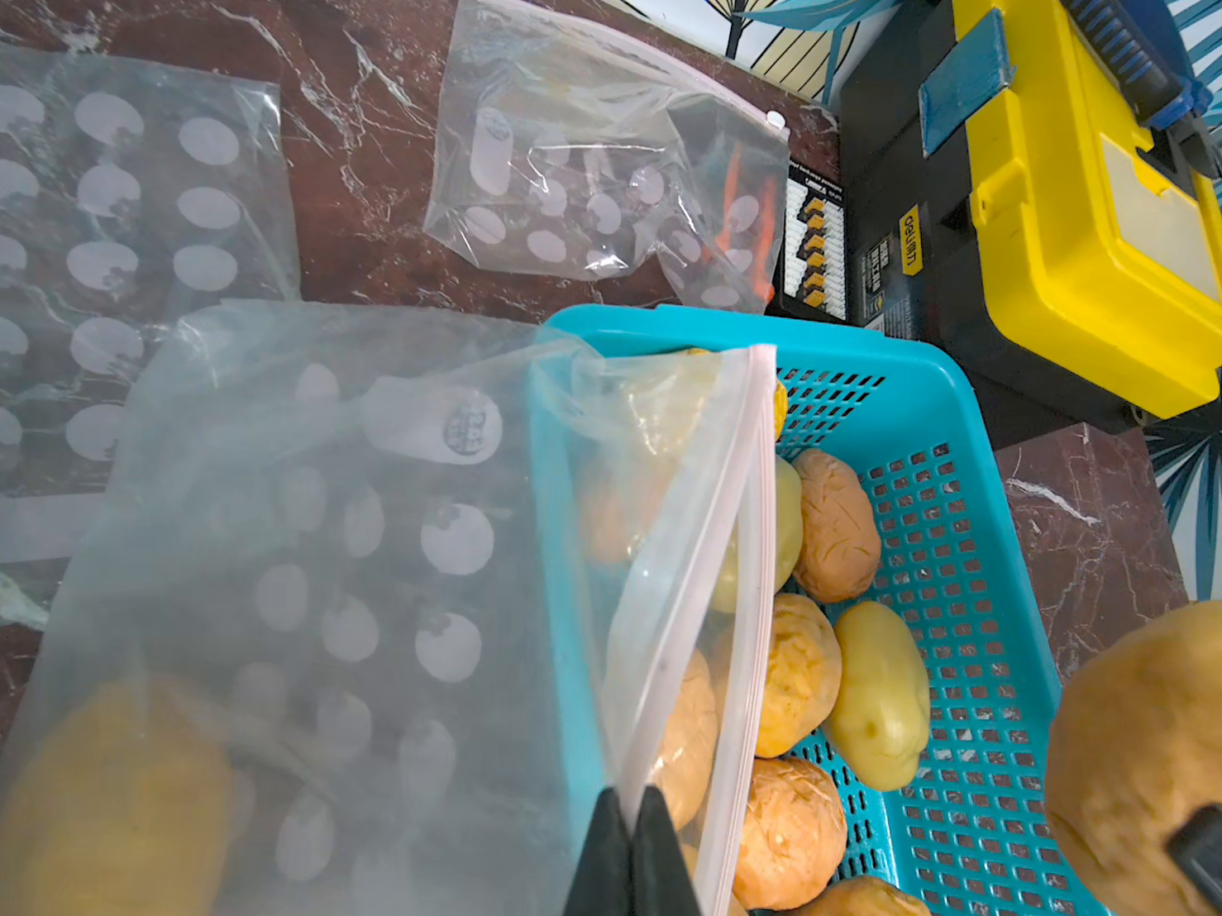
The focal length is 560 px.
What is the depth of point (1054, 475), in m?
0.520
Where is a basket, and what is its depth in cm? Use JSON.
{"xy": [957, 838], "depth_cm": 30.8}
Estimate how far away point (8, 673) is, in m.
0.211
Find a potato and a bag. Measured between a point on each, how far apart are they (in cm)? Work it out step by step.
Potato: at (875, 728), depth ≈ 28.8 cm
Bag: at (605, 159), depth ≈ 39.4 cm
Offset in the image plane ≈ 36.5 cm
Depth offset = 39.4 − 28.8 = 10.6 cm
Total distance = √(offset in the image plane² + depth offset²) = √(36.5² + 10.6²) = 38.0 cm
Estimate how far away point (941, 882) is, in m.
0.312
